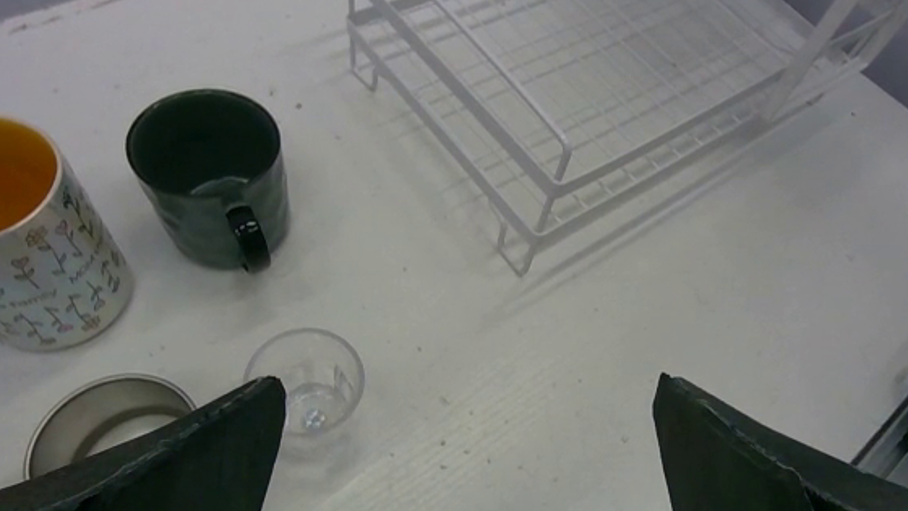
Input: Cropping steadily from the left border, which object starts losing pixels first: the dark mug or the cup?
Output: the cup
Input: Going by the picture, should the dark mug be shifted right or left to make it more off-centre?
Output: left
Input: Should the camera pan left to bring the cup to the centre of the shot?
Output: yes
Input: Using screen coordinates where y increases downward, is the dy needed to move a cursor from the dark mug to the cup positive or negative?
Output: positive
